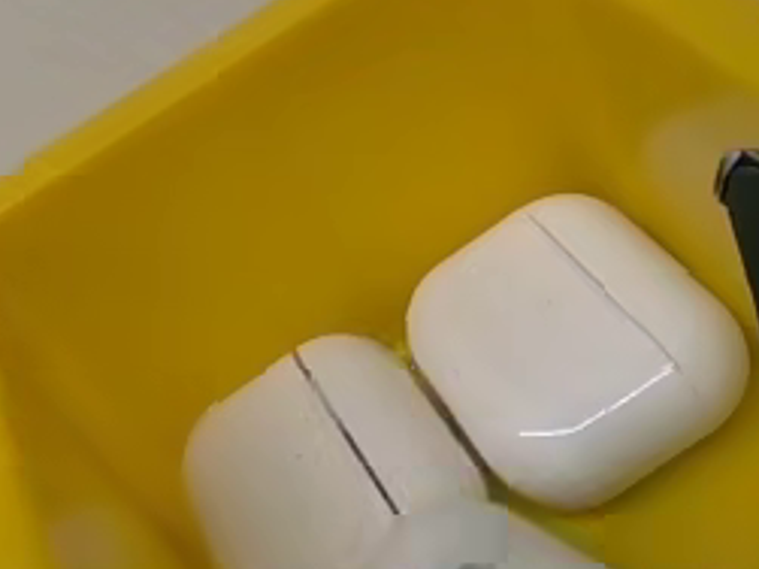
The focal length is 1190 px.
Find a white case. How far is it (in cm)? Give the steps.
Position in the image: (576, 352)
Opposite edges: (496, 228), (660, 464)
Span in pixels = sqrt((660 - 496)^2 + (464 - 228)^2) = 287 px
Physical span ≈ 4.8 cm
Distance = focal length * physical span / span in pixels = 1190 * 4.8 / 287 = 19.9 cm
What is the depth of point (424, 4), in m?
0.190
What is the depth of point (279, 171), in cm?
19.5
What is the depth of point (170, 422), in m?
0.209
